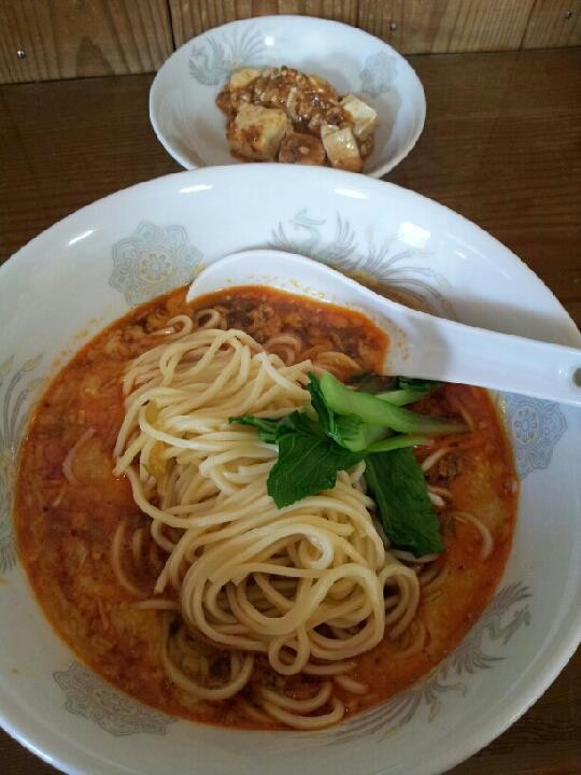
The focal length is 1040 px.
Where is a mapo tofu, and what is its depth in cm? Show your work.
Position in the image: (296, 118)
Endpoints: (216, 99), (371, 138)
Span in pixels = sqrt((371 - 216)**2 + (138 - 99)**2) = 160 px
True span ~ 7.4 cm
Distance from the camera = focal length * true span / span in pixels = 1040 * 7.4 / 160 = 48.1 cm
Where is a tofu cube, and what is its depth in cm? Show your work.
Position in the image: (257, 132)
Endpoints: (230, 149), (286, 115)
Span in pixels = sqrt((286 - 230)**2 + (149 - 115)**2) = 66 px
True span ~ 3.0 cm
Distance from the camera = focal length * true span / span in pixels = 1040 * 3.0 / 66 = 47.3 cm
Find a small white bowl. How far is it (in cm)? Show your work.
Position in the image: (298, 51)
Endpoints: (152, 87), (419, 81)
Span in pixels = sqrt((419 - 152)**2 + (87 - 81)**2) = 267 px
True span ~ 13.0 cm
Distance from the camera = focal length * true span / span in pixels = 1040 * 13.0 / 267 = 50.6 cm
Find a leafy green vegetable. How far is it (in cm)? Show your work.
Position in the image: (355, 441)
Endpoints: (230, 418), (437, 517)
Span in pixels = sqrt((437 - 230)**2 + (517 - 418)**2) = 229 px
True span ~ 8.2 cm
Distance from the camera = focal length * true span / span in pixels = 1040 * 8.2 / 229 = 37.2 cm
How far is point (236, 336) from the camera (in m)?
0.417
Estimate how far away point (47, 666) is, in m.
0.341
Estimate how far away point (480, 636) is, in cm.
35.1
